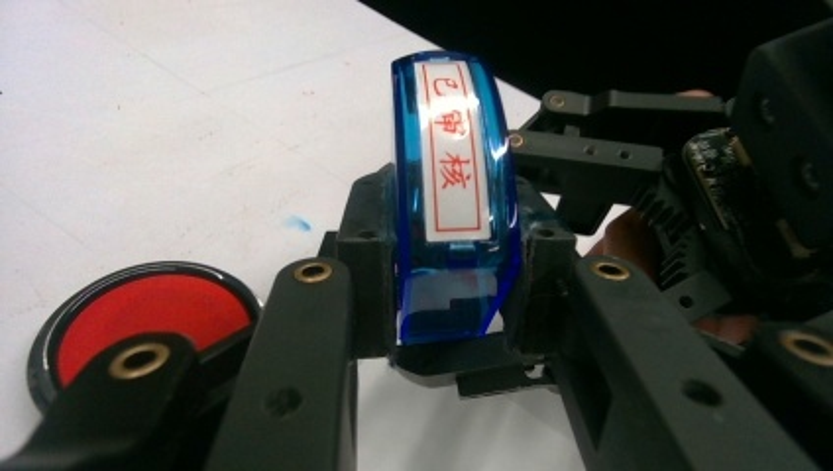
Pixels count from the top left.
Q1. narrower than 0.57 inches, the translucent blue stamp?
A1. no

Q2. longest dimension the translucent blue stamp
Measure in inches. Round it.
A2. Around 3 inches long.

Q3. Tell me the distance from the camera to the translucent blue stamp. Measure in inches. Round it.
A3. It's roughly 3 inches from the lens.

